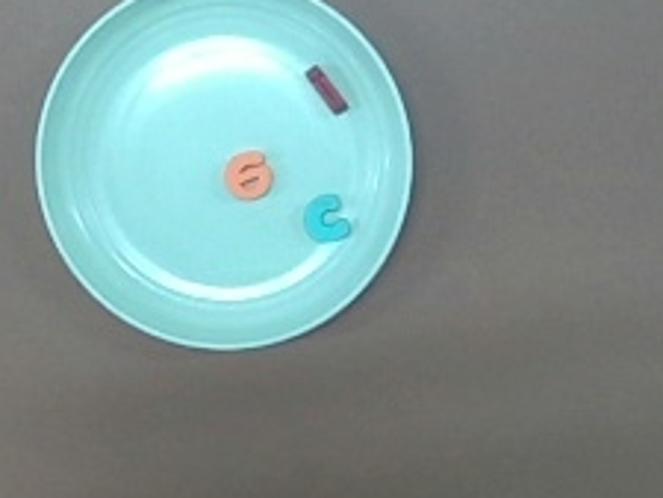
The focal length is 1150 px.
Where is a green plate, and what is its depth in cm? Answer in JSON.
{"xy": [190, 86], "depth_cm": 61.1}
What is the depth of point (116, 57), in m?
0.61
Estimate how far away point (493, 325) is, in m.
0.61
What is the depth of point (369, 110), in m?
0.59
